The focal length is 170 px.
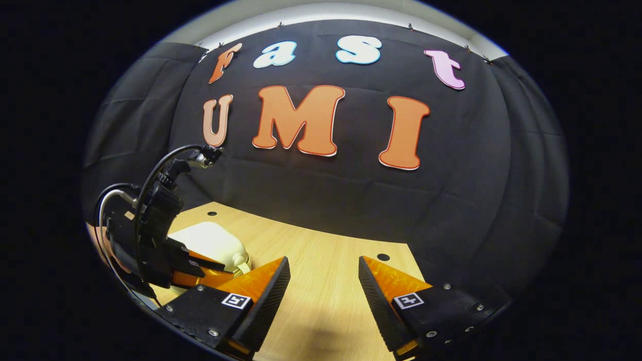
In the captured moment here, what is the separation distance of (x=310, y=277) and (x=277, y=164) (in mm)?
485

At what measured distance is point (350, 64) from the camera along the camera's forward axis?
49.2 centimetres

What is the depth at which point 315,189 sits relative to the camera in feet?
2.077

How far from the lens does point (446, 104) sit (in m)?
0.431

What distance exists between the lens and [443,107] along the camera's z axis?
1.436 feet

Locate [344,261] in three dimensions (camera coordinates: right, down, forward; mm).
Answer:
(80, 311, 500)

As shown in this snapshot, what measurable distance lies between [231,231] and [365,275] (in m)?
0.638

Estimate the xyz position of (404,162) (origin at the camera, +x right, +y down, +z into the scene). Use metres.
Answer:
(0.290, -0.075, 0.527)

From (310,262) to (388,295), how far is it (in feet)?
1.526

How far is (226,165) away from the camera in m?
0.721

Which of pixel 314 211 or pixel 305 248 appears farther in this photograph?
pixel 314 211

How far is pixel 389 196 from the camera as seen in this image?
1.871 ft

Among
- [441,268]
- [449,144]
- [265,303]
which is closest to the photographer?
[265,303]

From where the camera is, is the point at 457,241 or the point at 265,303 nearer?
the point at 265,303

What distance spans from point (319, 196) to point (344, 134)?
278 millimetres

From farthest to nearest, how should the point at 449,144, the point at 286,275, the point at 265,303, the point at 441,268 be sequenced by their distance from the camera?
the point at 441,268, the point at 449,144, the point at 286,275, the point at 265,303

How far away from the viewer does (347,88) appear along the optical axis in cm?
51.8

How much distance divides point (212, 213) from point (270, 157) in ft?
1.493

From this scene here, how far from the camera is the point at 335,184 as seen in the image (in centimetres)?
61.0

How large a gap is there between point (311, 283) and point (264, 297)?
0.387 m

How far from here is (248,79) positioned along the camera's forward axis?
60.2 cm

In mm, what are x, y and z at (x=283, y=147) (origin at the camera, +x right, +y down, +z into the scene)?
(-145, -148, 625)

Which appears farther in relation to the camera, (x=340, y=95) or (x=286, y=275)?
(x=340, y=95)
